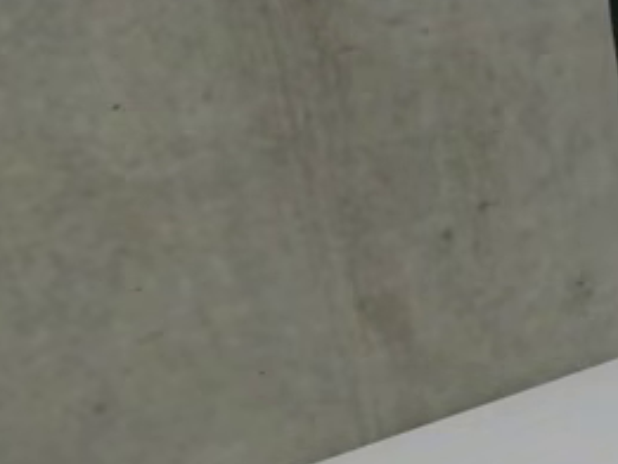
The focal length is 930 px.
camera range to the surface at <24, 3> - 65 cm
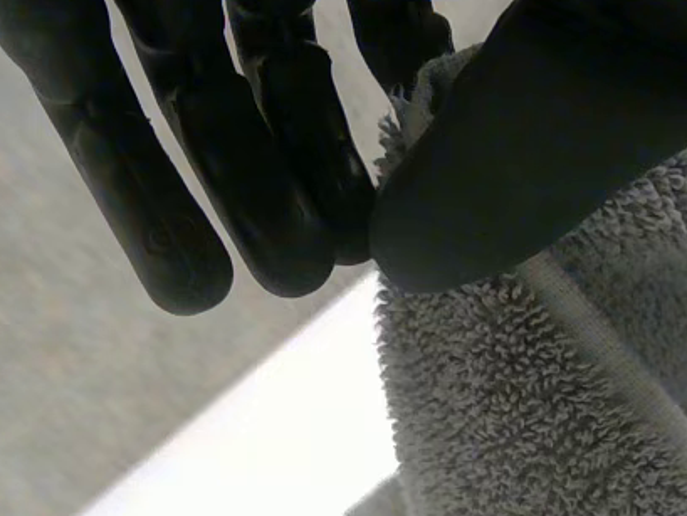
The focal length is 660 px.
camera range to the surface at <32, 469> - 70 cm
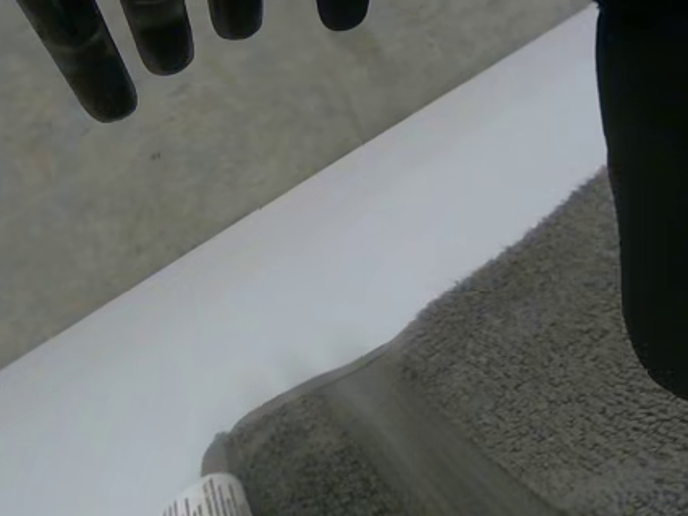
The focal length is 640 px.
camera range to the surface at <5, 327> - 62 cm
